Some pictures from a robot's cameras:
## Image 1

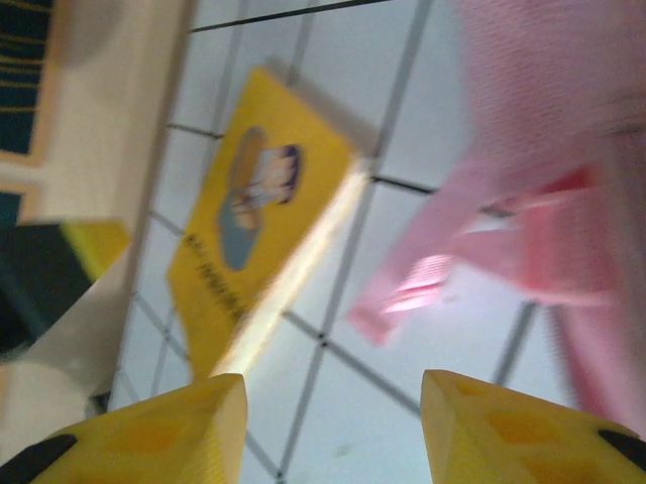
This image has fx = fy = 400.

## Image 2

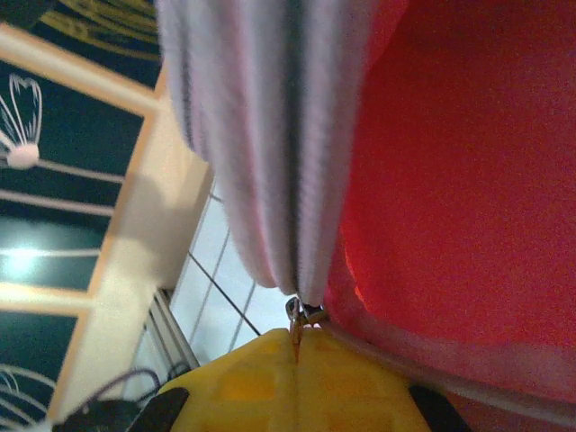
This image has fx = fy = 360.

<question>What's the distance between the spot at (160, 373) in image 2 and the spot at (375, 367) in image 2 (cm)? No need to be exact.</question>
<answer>56 cm</answer>
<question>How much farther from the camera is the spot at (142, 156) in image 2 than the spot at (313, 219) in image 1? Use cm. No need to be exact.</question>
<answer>34 cm</answer>
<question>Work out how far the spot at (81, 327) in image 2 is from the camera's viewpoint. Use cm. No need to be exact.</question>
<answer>59 cm</answer>
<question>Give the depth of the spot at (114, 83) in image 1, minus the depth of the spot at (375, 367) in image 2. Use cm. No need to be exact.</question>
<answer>39 cm</answer>
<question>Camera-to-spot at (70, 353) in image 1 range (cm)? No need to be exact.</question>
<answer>53 cm</answer>
